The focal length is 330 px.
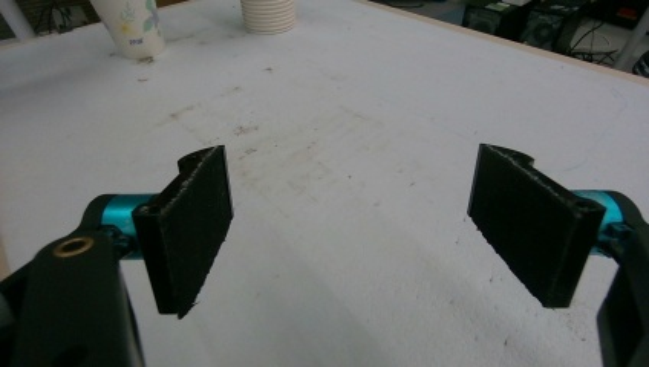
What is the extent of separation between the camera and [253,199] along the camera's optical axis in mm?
227

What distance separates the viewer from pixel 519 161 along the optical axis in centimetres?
9.0

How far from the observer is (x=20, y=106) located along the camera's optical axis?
1.066ft

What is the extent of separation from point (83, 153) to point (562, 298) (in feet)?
1.051

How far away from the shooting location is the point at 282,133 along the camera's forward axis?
0.281 meters

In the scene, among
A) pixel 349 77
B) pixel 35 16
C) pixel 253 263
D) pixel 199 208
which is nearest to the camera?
pixel 199 208

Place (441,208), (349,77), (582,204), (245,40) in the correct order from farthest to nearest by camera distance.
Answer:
1. (245,40)
2. (349,77)
3. (441,208)
4. (582,204)

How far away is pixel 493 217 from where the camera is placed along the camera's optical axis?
0.098m

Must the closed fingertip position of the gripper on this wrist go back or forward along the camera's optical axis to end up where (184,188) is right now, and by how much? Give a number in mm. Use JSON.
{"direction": "back", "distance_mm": 29}

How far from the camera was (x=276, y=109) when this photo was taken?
1.014ft

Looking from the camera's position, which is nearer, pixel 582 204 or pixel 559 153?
pixel 582 204

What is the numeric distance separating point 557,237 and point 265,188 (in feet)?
0.613

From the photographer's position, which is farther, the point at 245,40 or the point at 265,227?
the point at 245,40

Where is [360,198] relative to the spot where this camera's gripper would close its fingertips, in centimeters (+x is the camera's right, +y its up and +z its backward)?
(1.6, -0.4, -11.4)

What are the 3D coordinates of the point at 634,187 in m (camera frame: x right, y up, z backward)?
(0.214, -0.003, -0.228)

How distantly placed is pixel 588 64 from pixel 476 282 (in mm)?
328

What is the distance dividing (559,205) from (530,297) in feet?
0.417

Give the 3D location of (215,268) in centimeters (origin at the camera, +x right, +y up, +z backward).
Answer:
(-6.2, -4.9, -18.9)

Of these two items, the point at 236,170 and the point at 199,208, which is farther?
the point at 236,170

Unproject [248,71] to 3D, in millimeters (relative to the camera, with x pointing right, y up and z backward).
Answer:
(-84, 124, -368)

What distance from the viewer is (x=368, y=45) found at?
41.0 cm

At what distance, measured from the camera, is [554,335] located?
159 millimetres

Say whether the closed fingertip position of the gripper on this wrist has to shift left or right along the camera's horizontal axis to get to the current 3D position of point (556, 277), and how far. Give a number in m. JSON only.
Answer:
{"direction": "right", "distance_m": 0.043}

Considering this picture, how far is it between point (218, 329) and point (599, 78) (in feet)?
1.366

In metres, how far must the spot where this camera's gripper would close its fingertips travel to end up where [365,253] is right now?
0.090

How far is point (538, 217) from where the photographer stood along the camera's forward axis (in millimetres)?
79

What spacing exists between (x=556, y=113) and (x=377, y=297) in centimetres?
24.6
